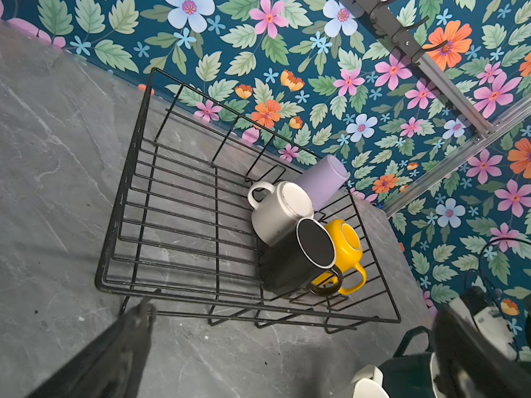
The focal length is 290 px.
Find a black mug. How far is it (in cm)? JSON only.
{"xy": [299, 257], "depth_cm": 40.7}
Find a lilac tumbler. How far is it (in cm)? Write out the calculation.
Location: (324, 178)
Edges: (313, 165), (334, 194)
Span in the image = √((334 - 313)² + (194 - 165)²) = 36 px
Actual span ≈ 6.7 cm
Depth = focal length × actual span / span in the image = 290 × 6.7 / 36 = 54.0 cm
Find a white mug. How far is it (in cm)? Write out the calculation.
Location: (284, 206)
Edges: (251, 221), (301, 188)
Span in the image = √((301 - 251)² + (221 - 188)²) = 60 px
Actual span ≈ 10.2 cm
Depth = focal length × actual span / span in the image = 290 × 10.2 / 60 = 49.3 cm
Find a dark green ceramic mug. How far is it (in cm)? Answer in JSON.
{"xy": [410, 371], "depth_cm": 39.5}
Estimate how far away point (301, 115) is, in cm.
73.3
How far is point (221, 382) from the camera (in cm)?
35.1
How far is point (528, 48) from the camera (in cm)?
70.8
